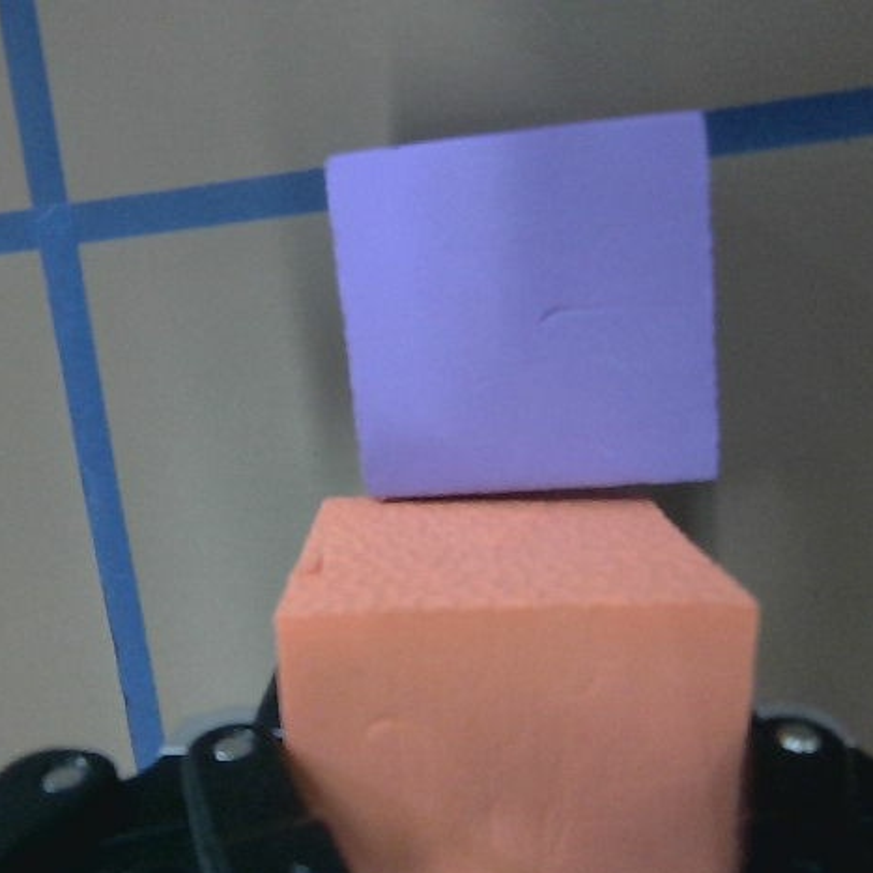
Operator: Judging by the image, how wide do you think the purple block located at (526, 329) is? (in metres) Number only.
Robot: 0.059
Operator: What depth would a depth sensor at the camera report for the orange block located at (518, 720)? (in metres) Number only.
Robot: 0.110
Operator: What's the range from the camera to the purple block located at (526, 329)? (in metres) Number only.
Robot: 0.138
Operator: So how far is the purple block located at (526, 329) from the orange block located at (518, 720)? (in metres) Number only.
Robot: 0.061
